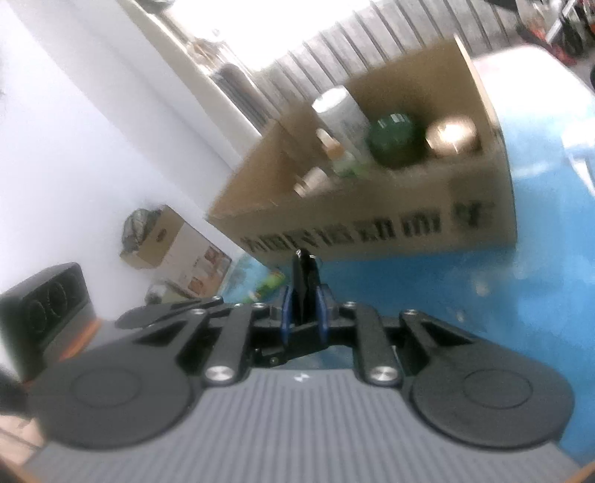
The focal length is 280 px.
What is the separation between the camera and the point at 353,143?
0.37 meters

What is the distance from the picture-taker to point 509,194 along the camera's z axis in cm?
14.7

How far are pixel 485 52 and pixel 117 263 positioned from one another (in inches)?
105.27

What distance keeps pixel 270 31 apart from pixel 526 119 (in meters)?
2.14

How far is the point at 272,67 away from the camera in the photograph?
1.97 metres

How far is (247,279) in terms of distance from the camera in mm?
420

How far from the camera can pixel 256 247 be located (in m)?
0.35

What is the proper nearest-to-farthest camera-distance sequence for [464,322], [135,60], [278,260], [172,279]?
[464,322], [278,260], [135,60], [172,279]

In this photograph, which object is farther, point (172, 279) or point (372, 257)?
point (172, 279)

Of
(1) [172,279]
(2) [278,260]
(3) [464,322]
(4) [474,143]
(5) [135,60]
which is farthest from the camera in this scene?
(1) [172,279]

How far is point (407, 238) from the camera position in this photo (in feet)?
0.75

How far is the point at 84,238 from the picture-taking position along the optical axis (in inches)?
51.97

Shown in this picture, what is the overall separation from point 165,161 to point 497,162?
1.26 m

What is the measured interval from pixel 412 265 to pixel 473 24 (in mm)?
1792

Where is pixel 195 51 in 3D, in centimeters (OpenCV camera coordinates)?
(-100.1, -167.6, 200.5)

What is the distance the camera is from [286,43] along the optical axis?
1.76 m

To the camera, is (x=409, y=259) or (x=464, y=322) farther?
(x=409, y=259)

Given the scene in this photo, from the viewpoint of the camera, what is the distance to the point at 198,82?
1.03 meters

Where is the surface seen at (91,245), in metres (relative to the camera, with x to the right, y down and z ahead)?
(-1.320, 0.074, 1.351)

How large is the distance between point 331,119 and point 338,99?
0.03 metres

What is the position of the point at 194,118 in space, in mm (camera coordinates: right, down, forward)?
(-503, -529, 1131)

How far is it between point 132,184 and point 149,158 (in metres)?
0.34

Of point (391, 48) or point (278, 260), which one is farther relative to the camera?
point (391, 48)
